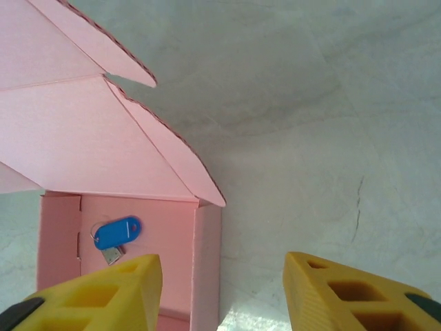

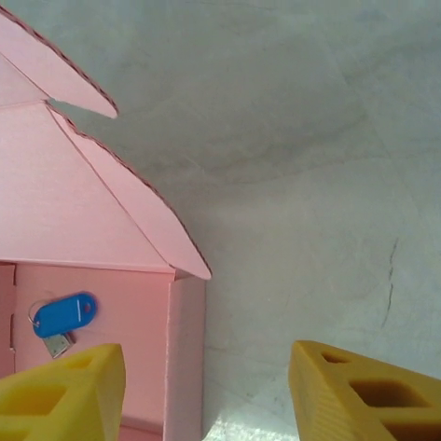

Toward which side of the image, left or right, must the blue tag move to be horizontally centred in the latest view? Right.
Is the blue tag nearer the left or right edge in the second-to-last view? Left.
